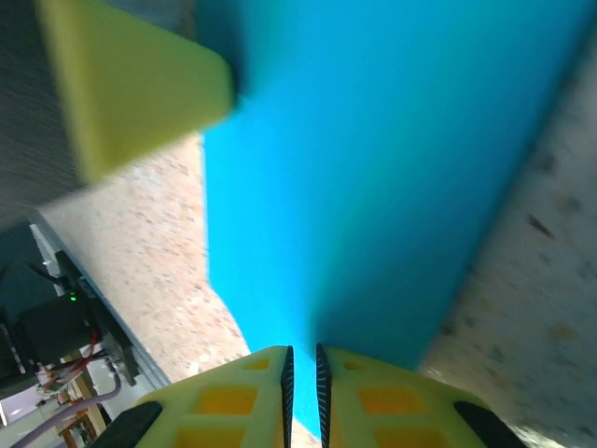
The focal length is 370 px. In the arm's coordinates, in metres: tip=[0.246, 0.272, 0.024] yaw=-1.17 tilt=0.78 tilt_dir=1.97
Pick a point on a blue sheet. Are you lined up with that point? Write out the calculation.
Blue sheet: pixel (361, 165)
Spot straight below the gripper: (340, 335)
Offset right in the image ≈ 0.004 m
Offset up in the image ≈ 0.050 m
Image right, in the arm's axes = (cos(yaw), sin(yaw)) = (cos(-1.17), sin(-1.17)) = (0.390, -0.921)
Image up, in the arm's axes = (-sin(yaw), cos(yaw)) = (0.921, 0.390)
Move = offset right · image right + offset up · image up = 0.004 · (0.390, -0.921) + 0.050 · (0.921, 0.390) = (0.048, 0.016) m
Target = tip + move = (0.246, 0.272) + (0.048, 0.016) = (0.294, 0.288) m
Length of the move = √(0.048² + 0.016²) = 0.051 m
Lined up (within 0.02 m)? 0.051 ≥ 0.02, so no
